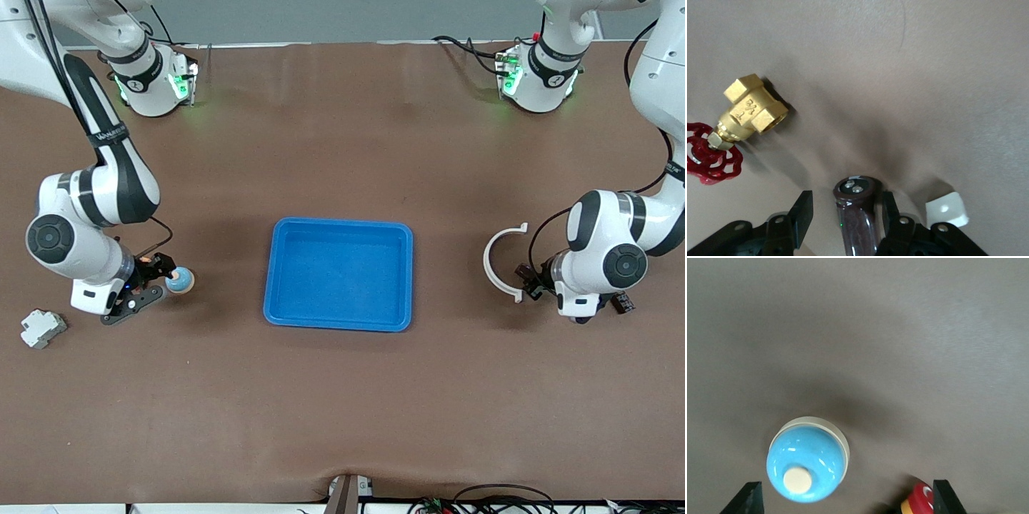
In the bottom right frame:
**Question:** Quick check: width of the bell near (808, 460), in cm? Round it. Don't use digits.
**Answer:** Six centimetres.

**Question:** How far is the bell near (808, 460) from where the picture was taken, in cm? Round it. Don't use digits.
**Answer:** Twenty centimetres.

